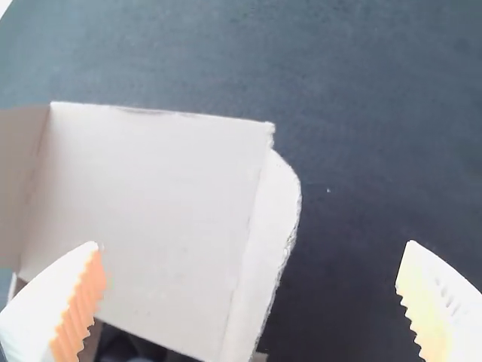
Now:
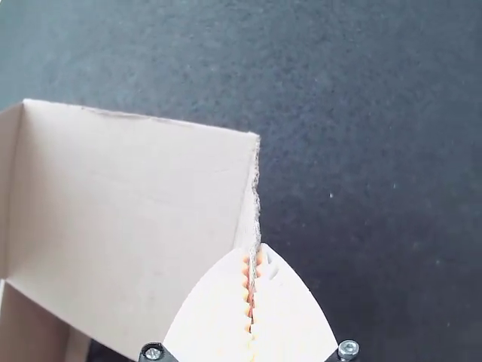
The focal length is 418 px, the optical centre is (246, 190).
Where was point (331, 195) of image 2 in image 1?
[328, 190]
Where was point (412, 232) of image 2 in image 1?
[406, 222]
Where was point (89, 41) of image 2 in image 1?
[99, 55]
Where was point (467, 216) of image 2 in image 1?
[458, 206]
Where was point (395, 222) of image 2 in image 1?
[390, 213]
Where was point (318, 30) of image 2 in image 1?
[315, 43]
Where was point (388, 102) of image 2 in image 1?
[380, 105]
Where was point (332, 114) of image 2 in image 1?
[329, 117]
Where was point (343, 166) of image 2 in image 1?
[339, 163]
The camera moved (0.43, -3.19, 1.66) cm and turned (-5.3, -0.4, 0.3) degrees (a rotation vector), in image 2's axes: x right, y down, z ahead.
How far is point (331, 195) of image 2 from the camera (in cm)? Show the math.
Same point in image 1: (328, 190)
Lens distortion: small
Corrected for the turn = (328, 190) rotated by (5.3, 0.4, -0.3) degrees = (331, 151)
Disparity in y = 151 - 195 = -44 px
Pixels from centre = 151 - 190 = -39 px
Depth = (focal length * move down - pixels from centre * move ahead) / disparity = (418 * (-3.19) - (-39) * 1.66) / (-44) = (-1333.42 - (-64.74)) / (-44) = -1268.68 / (-44) = 28.8 cm
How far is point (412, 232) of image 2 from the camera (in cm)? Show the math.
Same point in image 1: (406, 222)
Lens distortion: too large to triangulate
Depth by eye: about 25.9 cm
